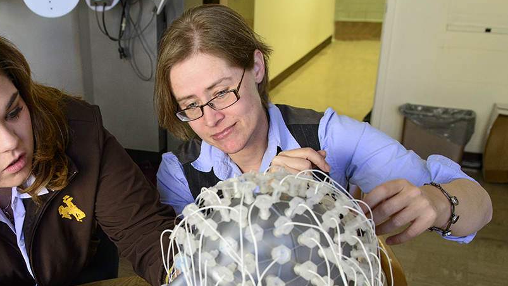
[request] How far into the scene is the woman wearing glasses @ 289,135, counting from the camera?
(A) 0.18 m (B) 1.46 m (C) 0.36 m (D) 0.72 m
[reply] B
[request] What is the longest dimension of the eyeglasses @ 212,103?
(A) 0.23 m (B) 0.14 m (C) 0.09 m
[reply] B
